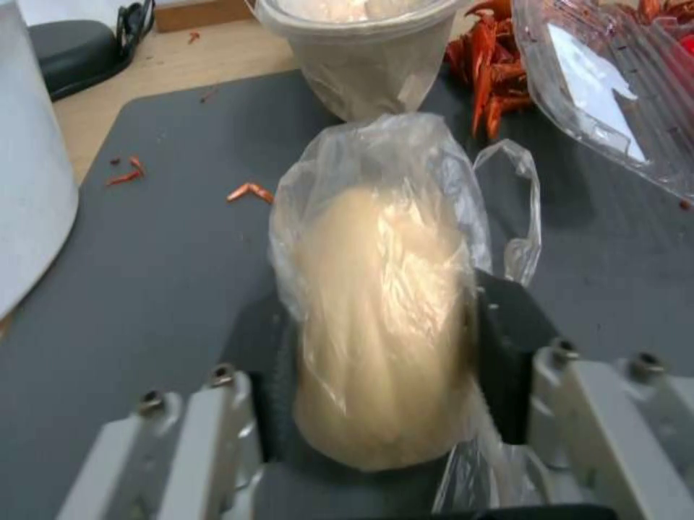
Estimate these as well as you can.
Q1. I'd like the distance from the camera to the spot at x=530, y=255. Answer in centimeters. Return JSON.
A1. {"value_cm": 16.8}

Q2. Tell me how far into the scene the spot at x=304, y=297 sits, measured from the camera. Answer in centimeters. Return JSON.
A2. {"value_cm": 10.1}

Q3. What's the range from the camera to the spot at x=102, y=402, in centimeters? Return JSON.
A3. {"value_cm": 13.9}

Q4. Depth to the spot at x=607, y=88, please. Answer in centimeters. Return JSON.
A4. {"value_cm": 20.1}

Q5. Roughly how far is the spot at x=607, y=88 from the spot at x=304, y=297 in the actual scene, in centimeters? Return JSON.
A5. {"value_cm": 20.8}

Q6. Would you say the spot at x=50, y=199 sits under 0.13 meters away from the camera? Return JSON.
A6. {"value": false}

